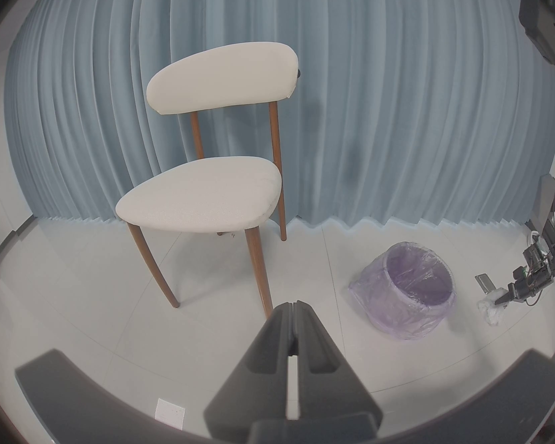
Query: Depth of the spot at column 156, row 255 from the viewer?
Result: 78.6cm
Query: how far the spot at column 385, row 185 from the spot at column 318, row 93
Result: 55.7cm
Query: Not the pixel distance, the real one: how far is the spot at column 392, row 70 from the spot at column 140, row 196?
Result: 98.7cm
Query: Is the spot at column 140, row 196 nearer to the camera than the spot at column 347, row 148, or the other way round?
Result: the spot at column 140, row 196
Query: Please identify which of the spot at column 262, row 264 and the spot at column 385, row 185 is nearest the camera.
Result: the spot at column 262, row 264
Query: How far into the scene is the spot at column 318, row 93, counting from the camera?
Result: 53.9cm
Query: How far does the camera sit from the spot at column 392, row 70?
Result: 47.3cm
